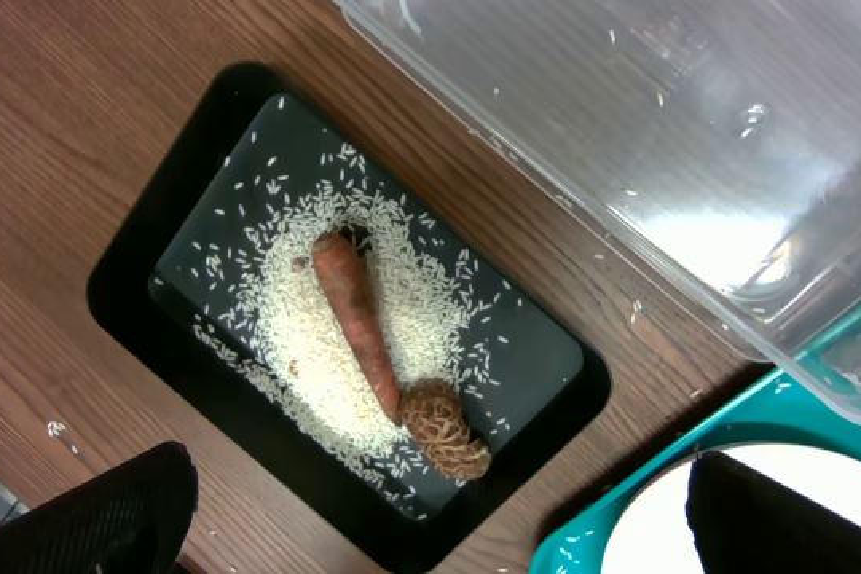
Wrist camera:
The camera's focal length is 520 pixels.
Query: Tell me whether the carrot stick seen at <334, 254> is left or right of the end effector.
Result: My answer: left.
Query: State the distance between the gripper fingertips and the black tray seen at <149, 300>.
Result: About 320 millimeters from the black tray seen at <149, 300>.
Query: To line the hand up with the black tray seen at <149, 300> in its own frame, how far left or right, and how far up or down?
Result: The alignment correction needed for the black tray seen at <149, 300> in the tool frame is 197 millimeters left and 87 millimeters down.
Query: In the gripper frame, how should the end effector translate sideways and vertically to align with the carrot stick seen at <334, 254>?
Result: To center the carrot stick seen at <334, 254> on the tool axis, the gripper moves 62 millimeters left and 40 millimeters down.
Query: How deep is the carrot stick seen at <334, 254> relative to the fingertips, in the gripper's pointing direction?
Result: 204 millimeters more.
